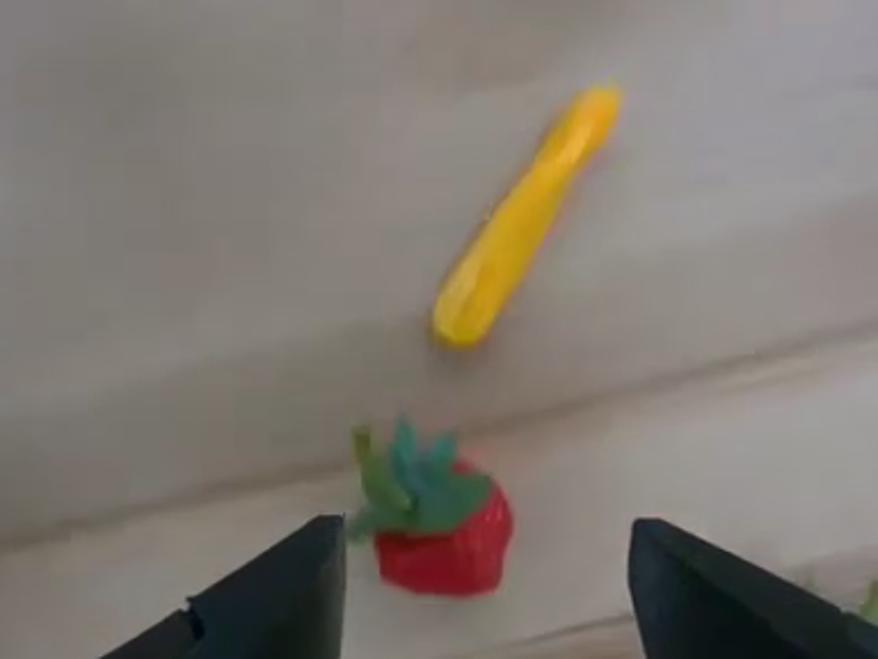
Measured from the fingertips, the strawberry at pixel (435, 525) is 5.6 cm away.
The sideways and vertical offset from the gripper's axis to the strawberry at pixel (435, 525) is 0.7 cm left and 2.3 cm down.
